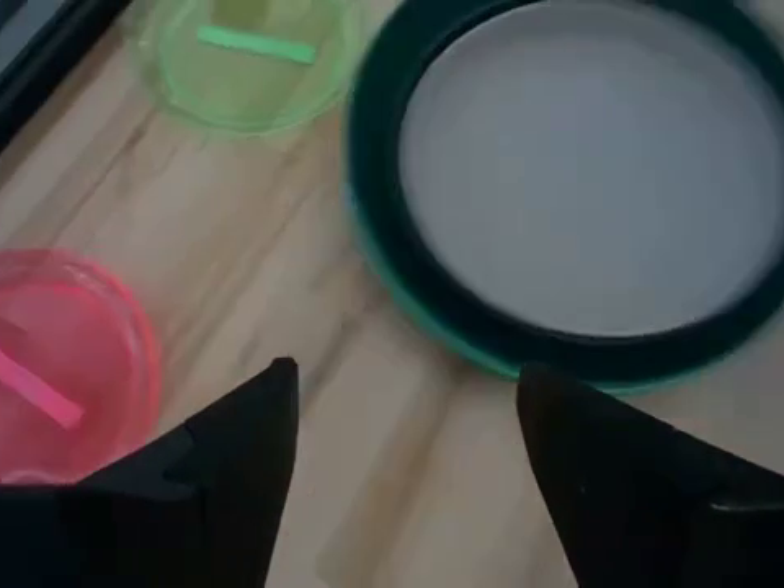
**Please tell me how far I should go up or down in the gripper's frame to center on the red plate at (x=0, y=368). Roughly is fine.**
down by 8 centimetres

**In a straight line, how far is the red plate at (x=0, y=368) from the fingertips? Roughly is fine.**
27 centimetres

